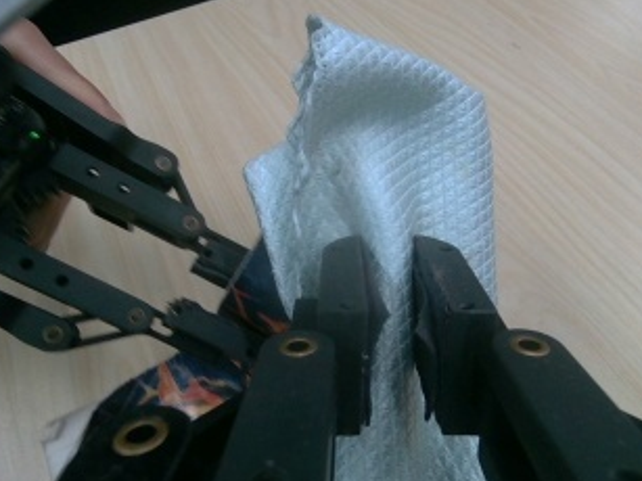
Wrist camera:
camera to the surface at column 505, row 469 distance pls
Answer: 6.3 centimetres.
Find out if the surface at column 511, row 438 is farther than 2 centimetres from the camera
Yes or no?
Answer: Yes.
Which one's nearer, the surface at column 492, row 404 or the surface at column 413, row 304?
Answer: The surface at column 492, row 404.
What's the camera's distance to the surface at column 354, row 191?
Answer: 10.7 centimetres.
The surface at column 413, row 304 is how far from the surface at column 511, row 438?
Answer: 3.8 centimetres.
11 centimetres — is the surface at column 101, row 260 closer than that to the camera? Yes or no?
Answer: No.
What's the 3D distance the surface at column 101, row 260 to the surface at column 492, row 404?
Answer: 24.4 centimetres.
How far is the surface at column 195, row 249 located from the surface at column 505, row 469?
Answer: 11.7 centimetres.
